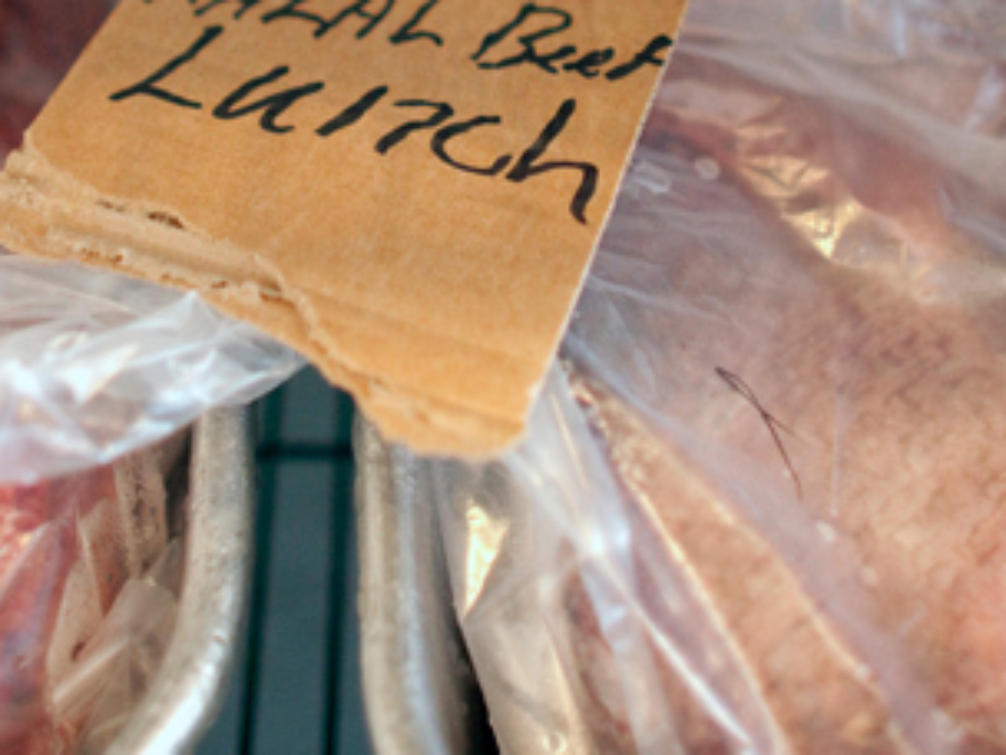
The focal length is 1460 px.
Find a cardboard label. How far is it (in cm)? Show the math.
Pixel: (362, 130)
Opposite edges: (4, 170), (646, 97)
Apparent size = √((646 − 4)² + (170 − 97)²) = 646 px
Actual size ≈ 11.3 cm
Depth = focal length × actual size / apparent size = 1460 × 11.3 / 646 = 25.5 cm
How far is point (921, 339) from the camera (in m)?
0.252
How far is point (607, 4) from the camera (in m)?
0.279
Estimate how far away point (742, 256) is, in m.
0.263
